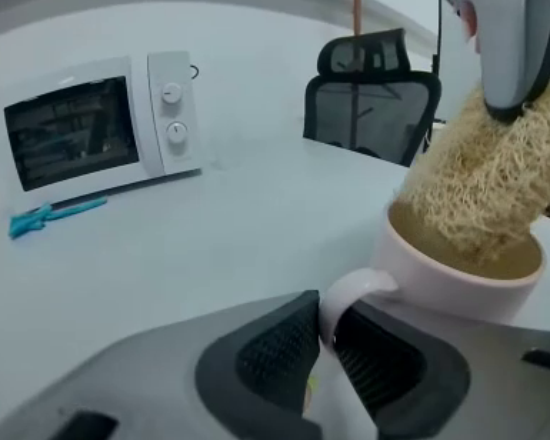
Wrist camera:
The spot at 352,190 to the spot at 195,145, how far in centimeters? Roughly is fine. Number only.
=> 32
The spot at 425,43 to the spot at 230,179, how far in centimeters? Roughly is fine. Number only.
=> 184
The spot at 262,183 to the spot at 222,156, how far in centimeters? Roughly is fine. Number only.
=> 26
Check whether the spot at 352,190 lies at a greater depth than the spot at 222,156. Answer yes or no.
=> No.
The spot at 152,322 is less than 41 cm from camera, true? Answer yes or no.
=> Yes.
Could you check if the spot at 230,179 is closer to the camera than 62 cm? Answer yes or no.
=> Yes.
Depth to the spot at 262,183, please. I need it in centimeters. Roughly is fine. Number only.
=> 40
